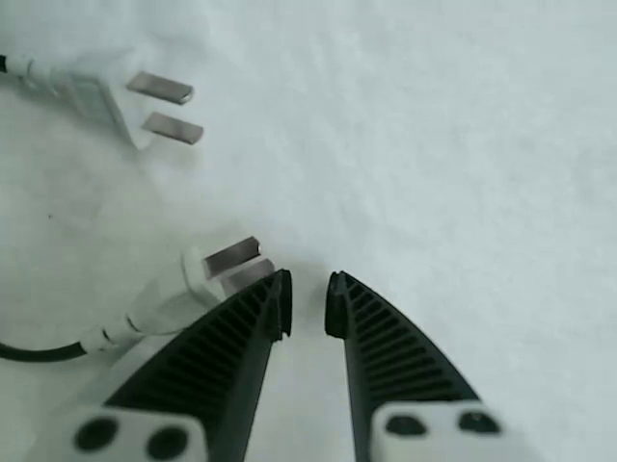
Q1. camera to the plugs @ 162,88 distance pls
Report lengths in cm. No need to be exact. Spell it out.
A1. twelve centimetres

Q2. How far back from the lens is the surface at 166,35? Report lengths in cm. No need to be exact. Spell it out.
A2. fourteen centimetres

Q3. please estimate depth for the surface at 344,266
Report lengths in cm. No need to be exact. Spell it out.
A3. fifteen centimetres

